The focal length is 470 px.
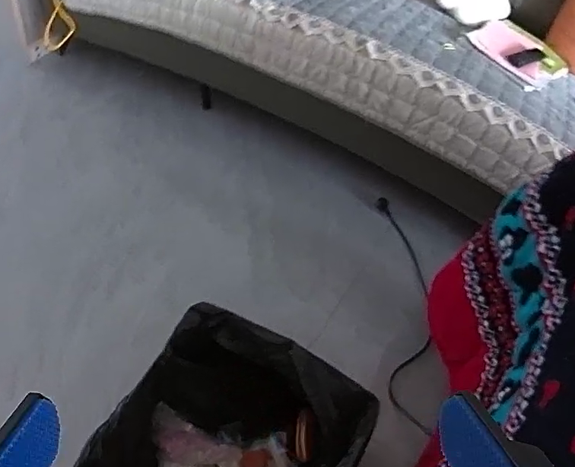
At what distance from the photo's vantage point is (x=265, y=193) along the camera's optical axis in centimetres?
116.3

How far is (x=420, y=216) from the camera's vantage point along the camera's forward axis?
1177mm

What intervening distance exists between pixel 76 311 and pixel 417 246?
2.616ft

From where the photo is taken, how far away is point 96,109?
1.31 metres

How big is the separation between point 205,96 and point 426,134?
0.72 meters

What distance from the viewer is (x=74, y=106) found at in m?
1.31

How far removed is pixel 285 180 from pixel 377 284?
36.0cm

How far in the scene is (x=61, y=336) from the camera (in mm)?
866

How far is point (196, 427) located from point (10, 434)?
2.366ft

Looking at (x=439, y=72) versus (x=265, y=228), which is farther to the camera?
(x=265, y=228)

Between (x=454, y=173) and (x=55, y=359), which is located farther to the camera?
(x=454, y=173)

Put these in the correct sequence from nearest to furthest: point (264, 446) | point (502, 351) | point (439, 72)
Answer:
point (502, 351), point (264, 446), point (439, 72)

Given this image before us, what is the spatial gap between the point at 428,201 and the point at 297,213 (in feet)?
1.18

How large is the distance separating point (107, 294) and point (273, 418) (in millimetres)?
446

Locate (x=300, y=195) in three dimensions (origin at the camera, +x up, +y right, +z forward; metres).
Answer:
(0.094, 0.032, 1.171)

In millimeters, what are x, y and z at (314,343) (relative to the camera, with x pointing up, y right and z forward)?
(-220, 56, 931)

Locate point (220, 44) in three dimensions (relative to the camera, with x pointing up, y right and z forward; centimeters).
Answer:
(43.7, -14.7, 101.4)

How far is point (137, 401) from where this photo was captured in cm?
61.5

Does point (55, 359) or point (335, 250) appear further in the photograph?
point (335, 250)

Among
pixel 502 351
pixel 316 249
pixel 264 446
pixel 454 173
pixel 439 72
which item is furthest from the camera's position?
pixel 316 249

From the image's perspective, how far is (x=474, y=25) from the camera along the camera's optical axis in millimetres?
981

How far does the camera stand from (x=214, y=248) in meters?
1.05

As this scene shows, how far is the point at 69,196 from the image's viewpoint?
1094mm
